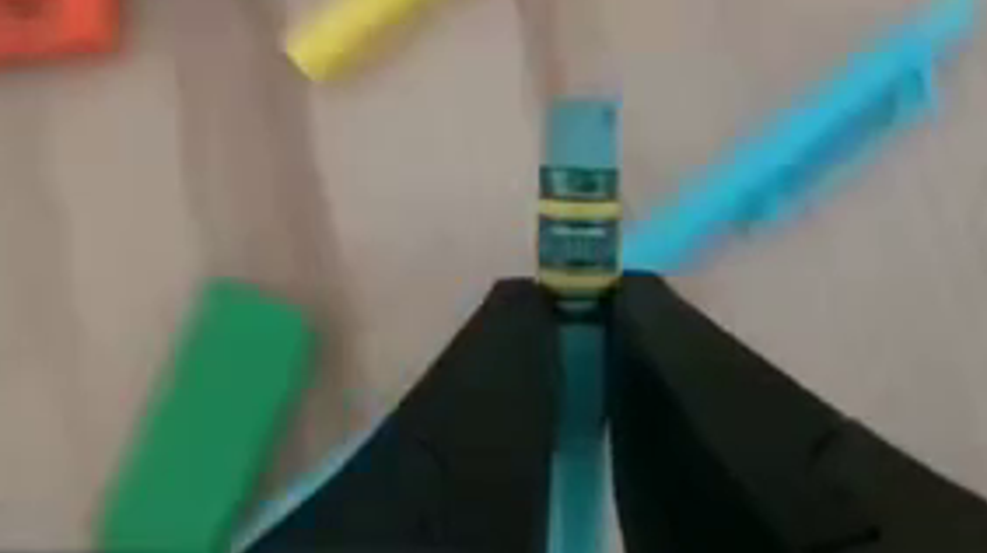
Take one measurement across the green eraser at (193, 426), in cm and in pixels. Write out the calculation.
Real span ≈ 2.0 cm
Edges: (153, 408), (268, 461)
Apparent span = √((268 - 153)² + (461 - 408)²) = 127 px
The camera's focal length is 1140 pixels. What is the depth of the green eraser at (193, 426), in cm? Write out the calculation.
Depth = focal length · real span / apparent span = 1140 · 2.0 / 127 = 18.0 cm
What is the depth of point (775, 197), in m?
0.176
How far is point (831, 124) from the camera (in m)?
0.174
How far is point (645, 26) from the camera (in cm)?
18.5
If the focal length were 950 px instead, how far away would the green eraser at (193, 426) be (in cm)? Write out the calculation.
Depth = focal length · real span / apparent span = 950 · 2.0 / 127 = 15.0 cm
